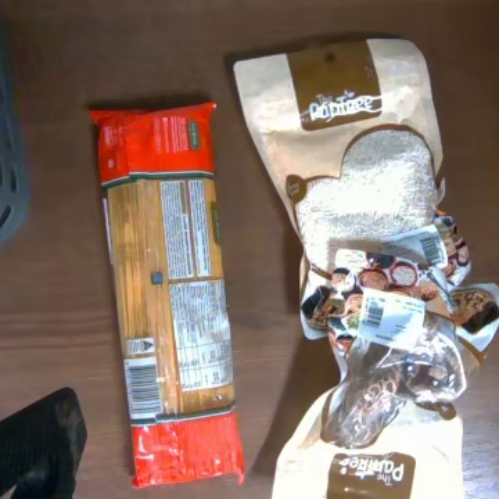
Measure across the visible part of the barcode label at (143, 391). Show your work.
Physical size ≈ 4.4 cm
Edge pixels: (139, 359), (147, 418)
Size in the image = sqrt((147 - 139)^2 + (418 - 359)^2) = 60 px
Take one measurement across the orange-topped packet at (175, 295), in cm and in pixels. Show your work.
Physical size ≈ 8.0 cm
Edge pixels: (117, 300), (223, 291)
Size in the image = sqrt((223 - 117)^2 + (300 - 291)^2) = 106 px
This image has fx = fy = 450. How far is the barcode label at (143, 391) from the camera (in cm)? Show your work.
Distance = focal length * physical size / size in the image = 450 * 4.4 / 60 = 33.0 cm
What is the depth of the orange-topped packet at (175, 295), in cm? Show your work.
Distance = focal length * physical size / size in the image = 450 * 8.0 / 106 = 34.0 cm
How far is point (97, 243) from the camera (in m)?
0.36
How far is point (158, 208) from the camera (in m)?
0.34
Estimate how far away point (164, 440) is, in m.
0.33
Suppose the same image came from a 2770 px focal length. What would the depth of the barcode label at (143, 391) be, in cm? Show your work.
Distance = focal length * physical size / size in the image = 2770 * 4.4 / 60 = 203.1 cm
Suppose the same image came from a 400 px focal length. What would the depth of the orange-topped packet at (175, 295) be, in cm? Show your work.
Distance = focal length * physical size / size in the image = 400 * 8.0 / 106 = 30.2 cm
